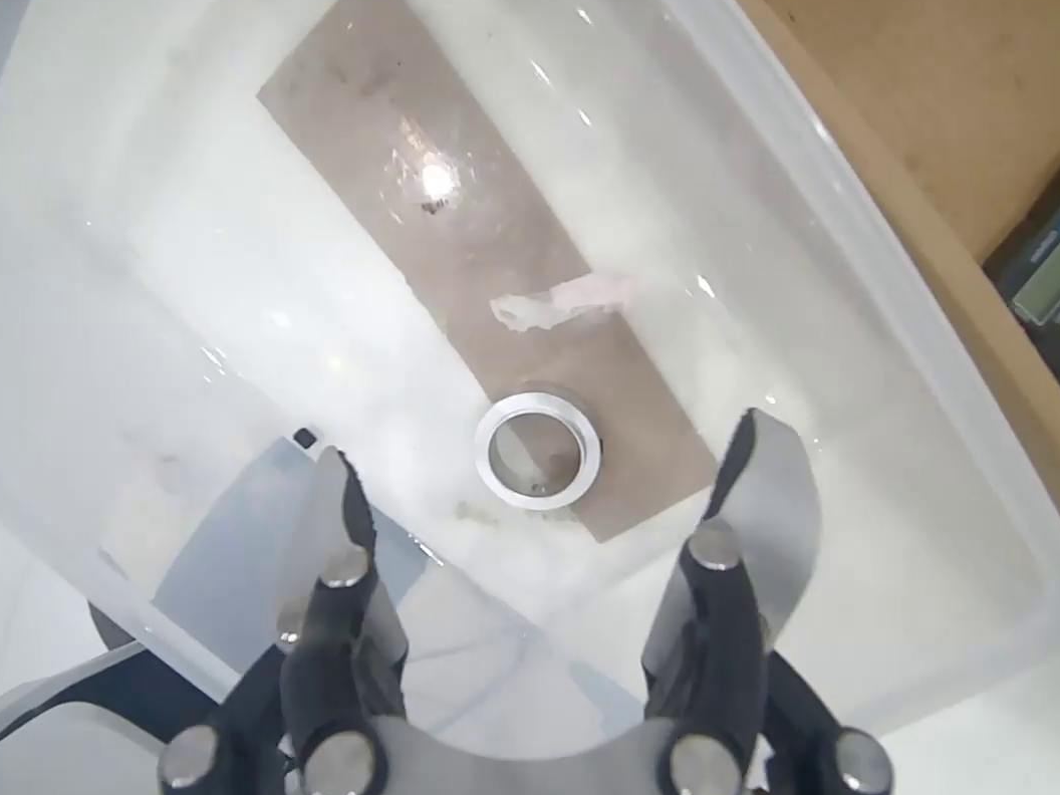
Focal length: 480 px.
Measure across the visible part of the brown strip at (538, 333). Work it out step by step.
Real size ≈ 21.4 cm
Opposite edges: (316, 27), (665, 508)
Apparent size = √((665 - 316)² + (508 - 27)²) = 594 px
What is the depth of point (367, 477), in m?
0.215
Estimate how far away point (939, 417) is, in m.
0.176
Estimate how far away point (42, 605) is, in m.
1.229
